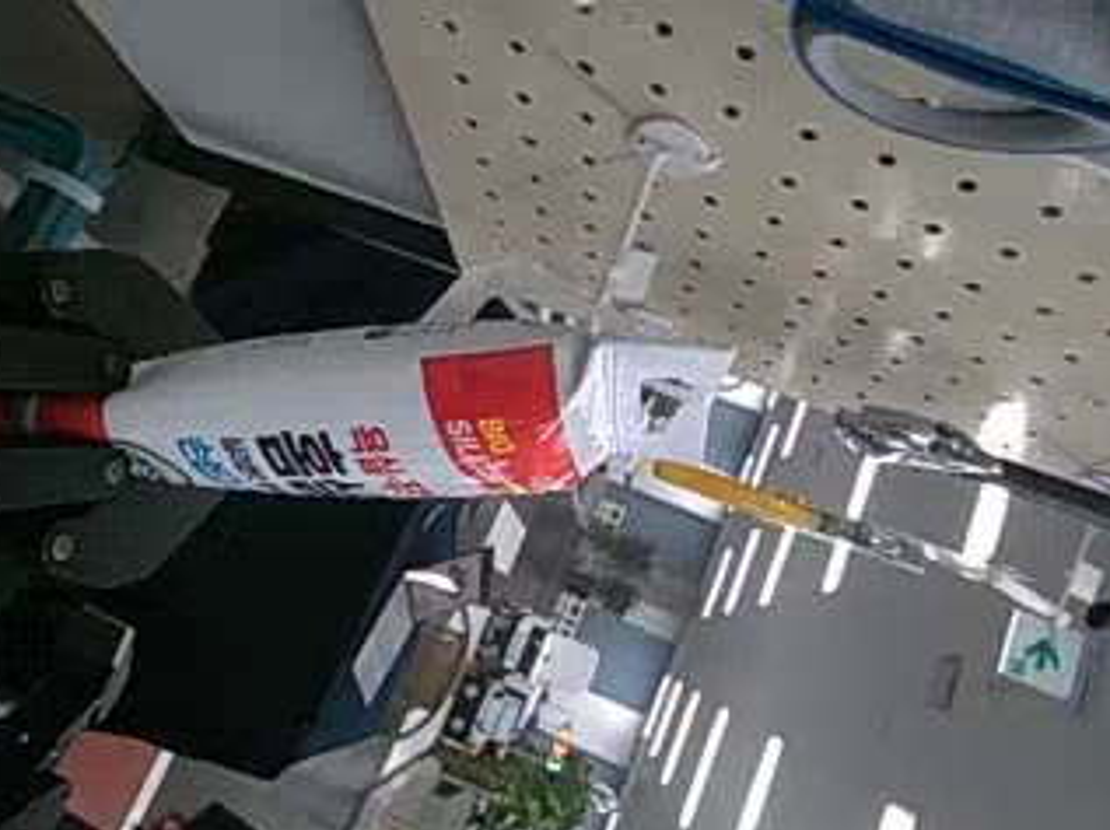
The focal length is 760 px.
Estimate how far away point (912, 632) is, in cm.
318.3
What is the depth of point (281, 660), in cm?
145.4
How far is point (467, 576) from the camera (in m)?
1.776
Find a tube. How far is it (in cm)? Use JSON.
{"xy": [365, 422], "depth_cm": 9.4}
